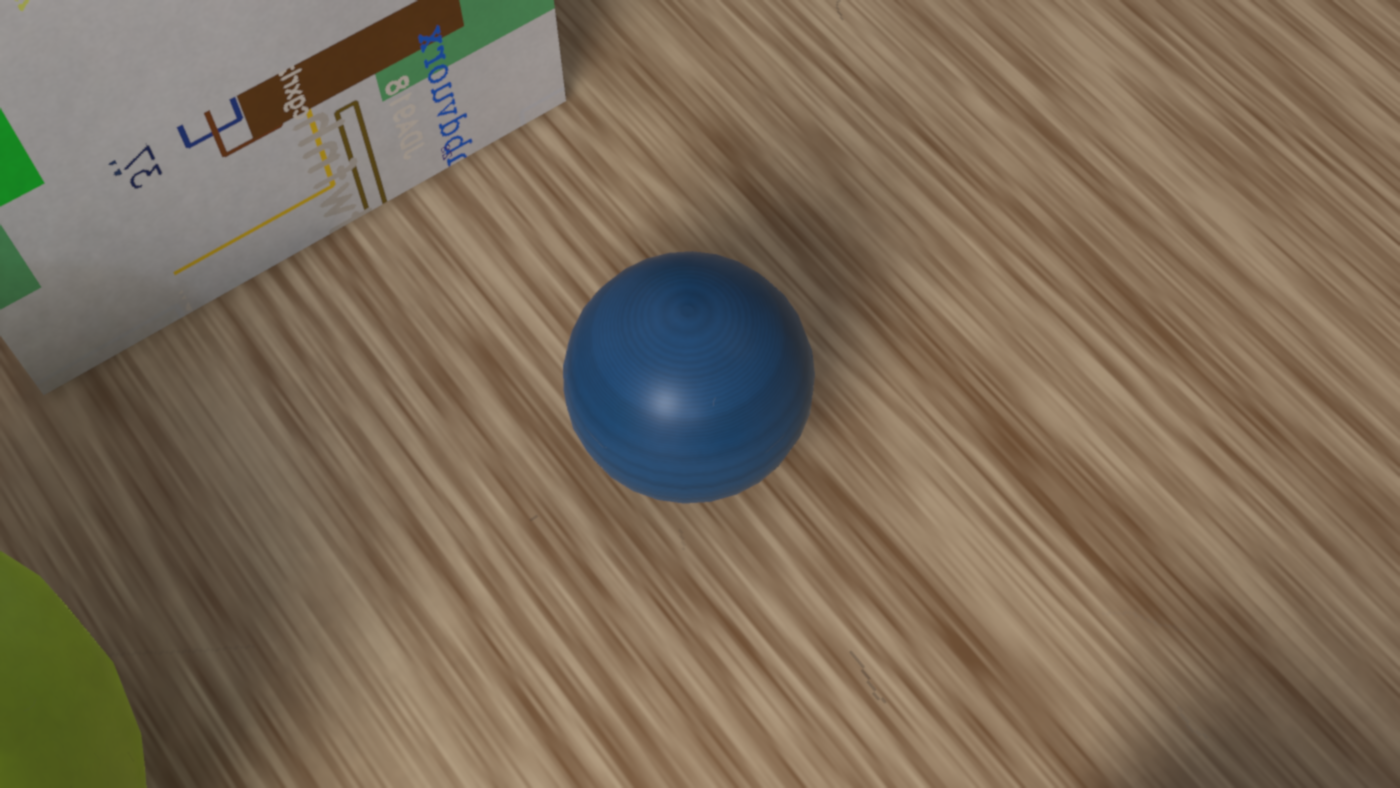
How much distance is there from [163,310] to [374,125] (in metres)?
0.04

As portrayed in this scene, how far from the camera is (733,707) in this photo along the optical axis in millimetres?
219

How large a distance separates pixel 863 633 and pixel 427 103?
0.327 ft

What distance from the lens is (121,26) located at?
201 mm

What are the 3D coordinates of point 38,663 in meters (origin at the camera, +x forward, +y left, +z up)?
(0.171, 0.067, -0.027)

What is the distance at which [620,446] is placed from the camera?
0.21m

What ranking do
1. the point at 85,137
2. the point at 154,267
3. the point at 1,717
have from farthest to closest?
the point at 154,267 → the point at 85,137 → the point at 1,717

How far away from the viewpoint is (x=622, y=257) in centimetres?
25.3

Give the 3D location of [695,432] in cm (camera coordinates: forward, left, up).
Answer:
(20.9, 0.1, -0.5)

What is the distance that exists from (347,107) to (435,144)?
2.1 centimetres

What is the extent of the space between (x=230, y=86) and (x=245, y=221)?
0.088 ft

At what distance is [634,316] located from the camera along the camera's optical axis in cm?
21.1

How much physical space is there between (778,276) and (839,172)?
22 millimetres

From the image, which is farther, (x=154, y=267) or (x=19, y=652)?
(x=154, y=267)

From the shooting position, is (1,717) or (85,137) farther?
(85,137)

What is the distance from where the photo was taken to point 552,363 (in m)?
0.24

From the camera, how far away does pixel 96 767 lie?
172 millimetres

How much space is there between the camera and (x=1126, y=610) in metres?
0.23

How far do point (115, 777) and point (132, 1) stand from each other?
9.0 centimetres

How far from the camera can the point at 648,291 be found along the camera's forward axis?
0.21 meters

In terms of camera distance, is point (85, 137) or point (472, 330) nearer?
point (85, 137)

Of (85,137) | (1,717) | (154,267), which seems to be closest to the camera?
(1,717)

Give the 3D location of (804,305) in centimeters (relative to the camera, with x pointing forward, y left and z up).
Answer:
(24.9, -1.6, 1.3)
